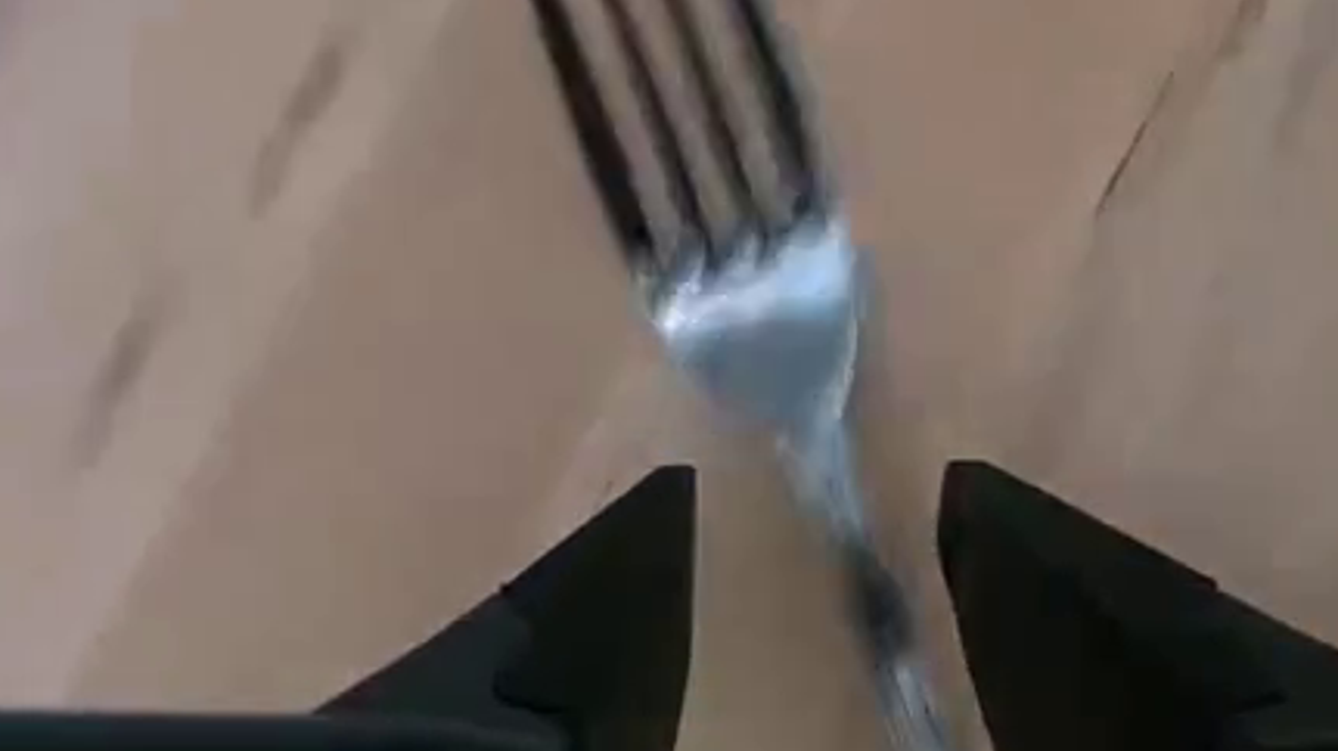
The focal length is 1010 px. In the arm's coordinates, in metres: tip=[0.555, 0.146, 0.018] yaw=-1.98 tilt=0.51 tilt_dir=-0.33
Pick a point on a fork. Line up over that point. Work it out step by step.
Fork: at (743, 268)
Spot straight below the gripper: (824, 516)
Error right in the image ≈ -0.010 m
Error up in the image ≈ 0.030 m
Image right, in the arm's axes = (cos(yaw), sin(yaw)) = (cos(-1.98), sin(-1.98)) = (-0.398, -0.917)
Image up, in the arm's axes = (-sin(yaw), cos(yaw)) = (0.917, -0.398)
Move = error right · image right + error up · image up = -0.010 · (-0.398, -0.917) + 0.030 · (0.917, -0.398) = (0.031, -0.003) m
Goal = tip + move = (0.555, 0.146) + (0.031, -0.003) = (0.586, 0.143) m
Distance to move = √(0.031² + (-0.003)²) = 0.031 m
Lined up before the move (within 0.02 m)? 0.031 ≥ 0.02, so no
